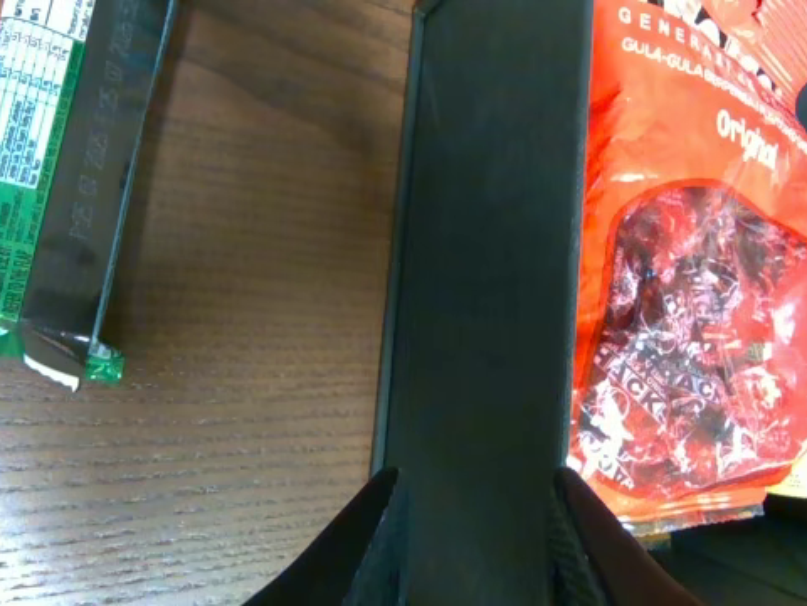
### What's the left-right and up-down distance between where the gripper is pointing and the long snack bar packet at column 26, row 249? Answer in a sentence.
Relative to where the gripper currently aims, the long snack bar packet at column 26, row 249 lies 9.0 centimetres left and 3.4 centimetres up.

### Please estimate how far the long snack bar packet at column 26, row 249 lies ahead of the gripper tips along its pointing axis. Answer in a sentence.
Along the tool axis, the long snack bar packet at column 26, row 249 sits beyond the tool tip by 3.2 centimetres.

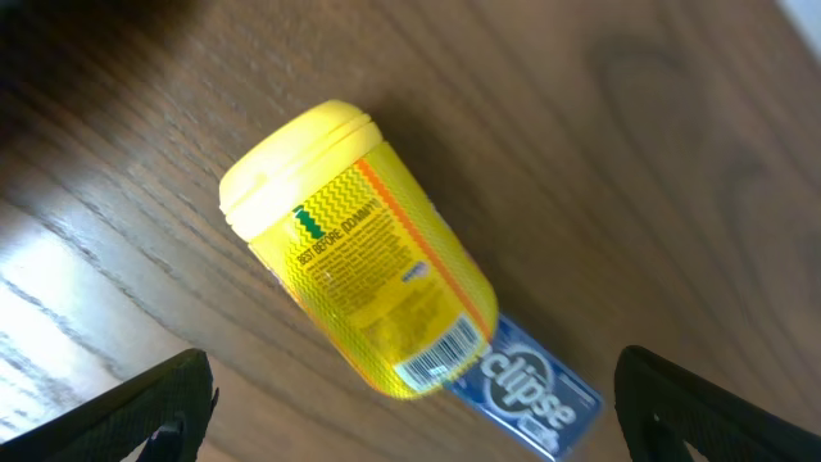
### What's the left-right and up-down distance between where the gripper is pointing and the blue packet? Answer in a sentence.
Relative to where the gripper currently aims, the blue packet lies 4.7 centimetres right and 6.1 centimetres down.

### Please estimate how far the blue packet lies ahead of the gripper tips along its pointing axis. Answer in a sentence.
Along the tool axis, the blue packet sits beyond the tool tip by 5.9 centimetres.

